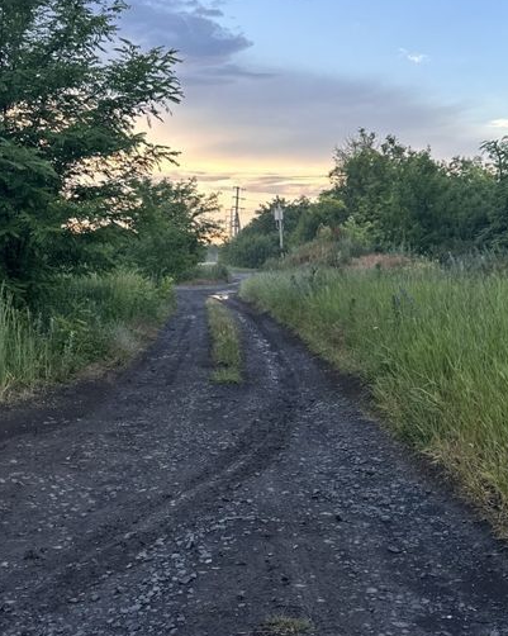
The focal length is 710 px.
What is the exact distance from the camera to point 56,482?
5.72 metres

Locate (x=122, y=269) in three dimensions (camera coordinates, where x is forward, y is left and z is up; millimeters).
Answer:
(16809, 3116, 1173)

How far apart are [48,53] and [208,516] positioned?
8179 millimetres

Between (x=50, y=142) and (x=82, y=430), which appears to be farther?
(x=50, y=142)

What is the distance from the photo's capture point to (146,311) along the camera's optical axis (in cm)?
1933

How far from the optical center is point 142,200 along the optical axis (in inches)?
436

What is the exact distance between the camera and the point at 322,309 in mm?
15361

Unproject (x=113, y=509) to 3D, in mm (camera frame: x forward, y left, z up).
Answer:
(5131, 991, -1348)

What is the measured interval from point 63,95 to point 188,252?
18947mm

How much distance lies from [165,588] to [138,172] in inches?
326

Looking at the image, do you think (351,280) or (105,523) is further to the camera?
(351,280)

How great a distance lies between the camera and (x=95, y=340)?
11.1 meters

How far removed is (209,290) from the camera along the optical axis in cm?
4095

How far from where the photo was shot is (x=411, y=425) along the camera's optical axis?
22.3 feet

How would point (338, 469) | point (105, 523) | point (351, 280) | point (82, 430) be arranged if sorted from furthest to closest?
point (351, 280) → point (82, 430) → point (338, 469) → point (105, 523)

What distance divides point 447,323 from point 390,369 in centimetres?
122

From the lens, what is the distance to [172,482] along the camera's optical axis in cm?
573

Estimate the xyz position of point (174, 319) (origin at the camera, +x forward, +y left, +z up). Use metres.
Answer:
(21.73, 2.43, -0.03)

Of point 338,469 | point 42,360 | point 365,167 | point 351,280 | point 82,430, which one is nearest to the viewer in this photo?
point 338,469

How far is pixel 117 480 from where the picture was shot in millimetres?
5808

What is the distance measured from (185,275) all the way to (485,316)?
38742mm

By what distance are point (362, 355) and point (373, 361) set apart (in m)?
0.86

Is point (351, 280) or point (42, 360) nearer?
point (42, 360)
